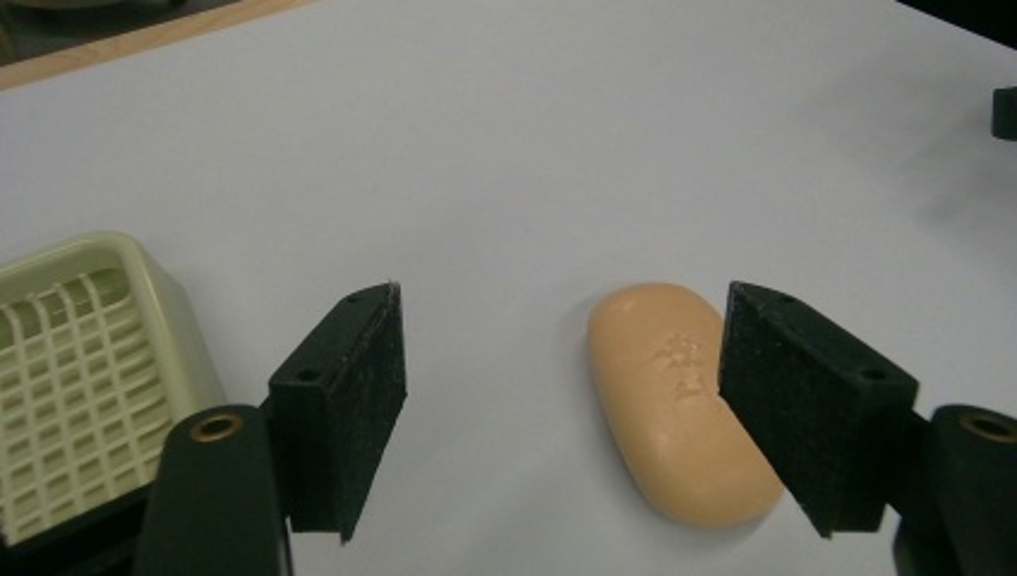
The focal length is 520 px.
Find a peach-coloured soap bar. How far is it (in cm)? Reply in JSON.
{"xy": [708, 481], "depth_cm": 16.1}
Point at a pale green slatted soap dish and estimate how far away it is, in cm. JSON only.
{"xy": [106, 375], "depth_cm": 18.3}
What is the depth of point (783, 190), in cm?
26.8
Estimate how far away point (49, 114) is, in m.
0.29
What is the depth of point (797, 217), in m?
0.26
